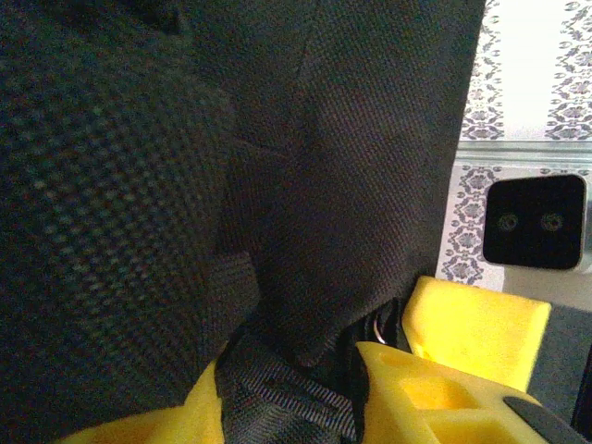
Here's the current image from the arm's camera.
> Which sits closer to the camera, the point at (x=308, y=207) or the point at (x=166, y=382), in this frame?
The point at (x=166, y=382).
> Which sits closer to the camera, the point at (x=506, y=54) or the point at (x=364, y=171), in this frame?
The point at (x=364, y=171).
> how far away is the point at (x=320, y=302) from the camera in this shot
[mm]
93mm.
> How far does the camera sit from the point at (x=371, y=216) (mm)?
90mm.
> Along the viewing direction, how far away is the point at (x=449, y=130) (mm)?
98mm.
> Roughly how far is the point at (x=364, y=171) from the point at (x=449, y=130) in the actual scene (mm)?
29mm.
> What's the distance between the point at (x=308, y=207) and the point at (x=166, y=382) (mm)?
51mm.
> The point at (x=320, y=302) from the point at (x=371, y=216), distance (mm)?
25mm.
